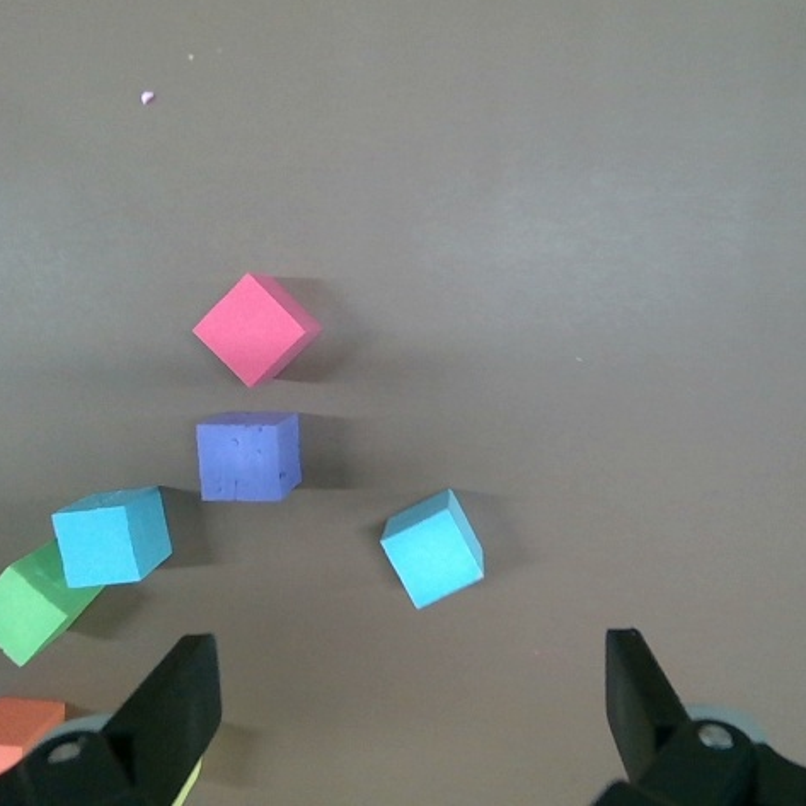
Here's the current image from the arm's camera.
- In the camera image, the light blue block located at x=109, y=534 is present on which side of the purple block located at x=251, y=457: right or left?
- Left.
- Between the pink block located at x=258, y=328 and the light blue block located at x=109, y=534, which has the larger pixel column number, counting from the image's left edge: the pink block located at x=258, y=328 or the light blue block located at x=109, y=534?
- The pink block.
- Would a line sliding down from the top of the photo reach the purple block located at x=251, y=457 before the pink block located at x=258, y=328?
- No.
